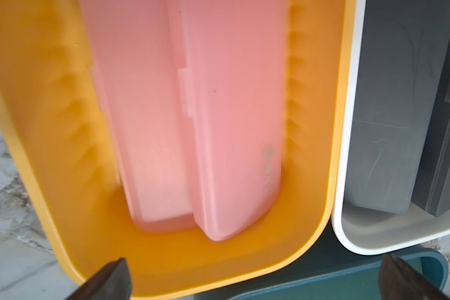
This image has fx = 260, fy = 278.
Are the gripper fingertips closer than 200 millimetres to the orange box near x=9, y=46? Yep.
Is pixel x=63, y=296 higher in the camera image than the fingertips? Nope.
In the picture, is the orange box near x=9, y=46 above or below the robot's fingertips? Above.
